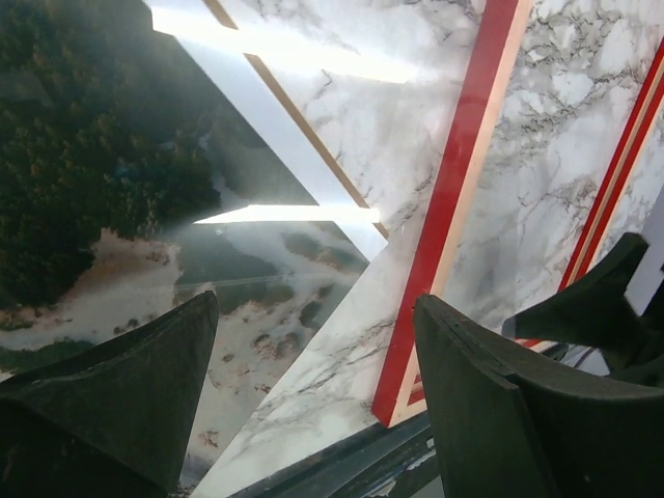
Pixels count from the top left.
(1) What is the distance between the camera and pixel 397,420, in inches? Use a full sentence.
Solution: In this image, the depth of pixel 397,420 is roughly 12.4 inches.
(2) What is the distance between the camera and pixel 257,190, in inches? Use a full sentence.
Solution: In this image, the depth of pixel 257,190 is roughly 7.0 inches.
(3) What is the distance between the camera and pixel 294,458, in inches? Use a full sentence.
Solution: In this image, the depth of pixel 294,458 is roughly 11.1 inches.
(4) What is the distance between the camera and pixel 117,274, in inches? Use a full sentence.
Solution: In this image, the depth of pixel 117,274 is roughly 6.1 inches.
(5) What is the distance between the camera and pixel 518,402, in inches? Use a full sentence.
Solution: In this image, the depth of pixel 518,402 is roughly 2.7 inches.
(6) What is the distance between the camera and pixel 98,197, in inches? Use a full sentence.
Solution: In this image, the depth of pixel 98,197 is roughly 5.5 inches.
